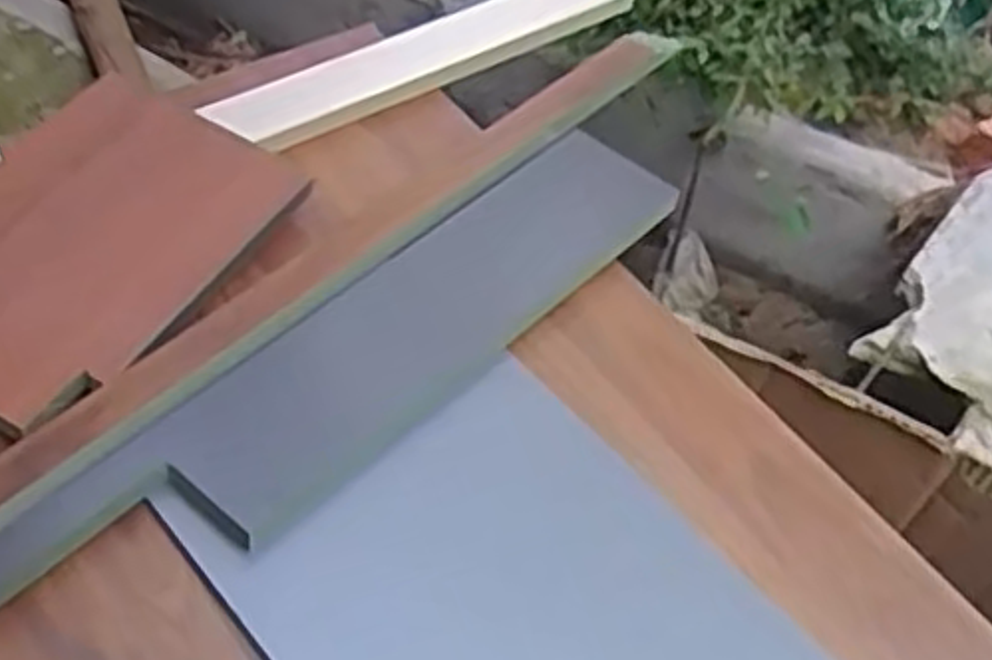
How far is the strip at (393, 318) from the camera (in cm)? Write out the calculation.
Endpoints: (191, 507), (634, 162)
Physical span ≈ 33.9 cm
Apparent span = √((634 − 191)² + (507 − 162)²) = 561 px
Focal length ≈ 1160 px
Distance = focal length × physical span ÷ apparent span = 1160 × 33.9 ÷ 561 = 70.1 cm
